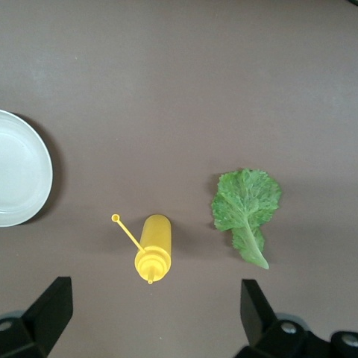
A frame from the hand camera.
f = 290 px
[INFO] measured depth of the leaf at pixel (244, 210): 48.1cm.
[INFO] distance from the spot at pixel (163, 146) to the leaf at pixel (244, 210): 17.3cm.
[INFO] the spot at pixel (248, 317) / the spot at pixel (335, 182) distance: 43.5cm.
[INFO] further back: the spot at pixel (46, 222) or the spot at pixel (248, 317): The spot at pixel (46, 222).
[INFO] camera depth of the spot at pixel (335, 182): 49.3cm.
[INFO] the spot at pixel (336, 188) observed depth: 49.5cm.
